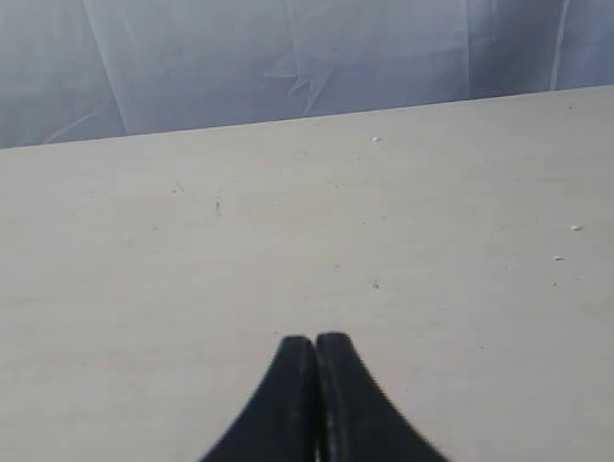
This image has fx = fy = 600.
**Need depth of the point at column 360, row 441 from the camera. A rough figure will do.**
0.08 m

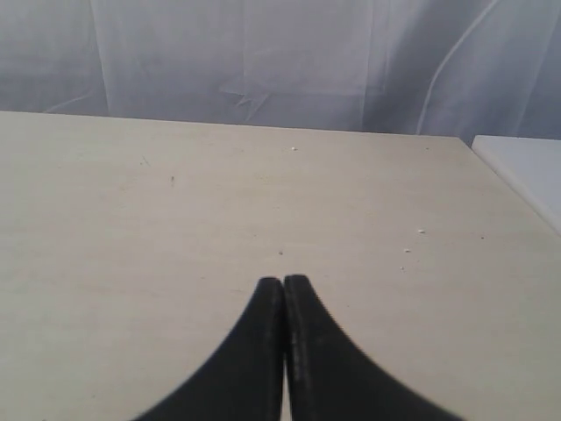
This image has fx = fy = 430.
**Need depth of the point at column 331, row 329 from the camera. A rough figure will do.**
0.09 m

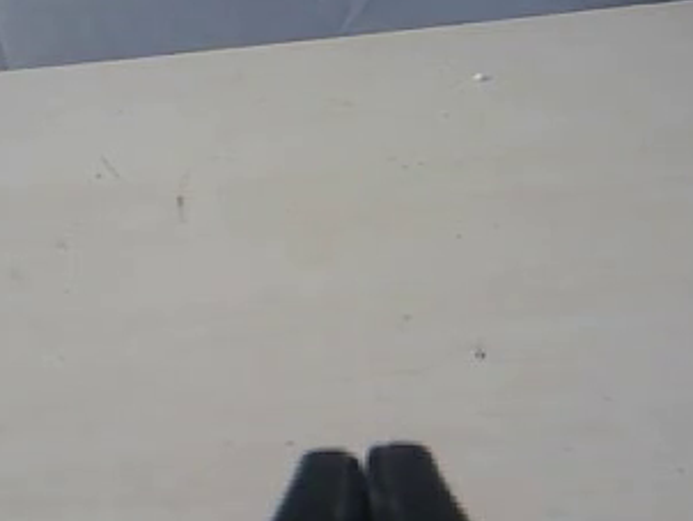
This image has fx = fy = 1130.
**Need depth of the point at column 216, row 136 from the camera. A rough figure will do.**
0.60 m

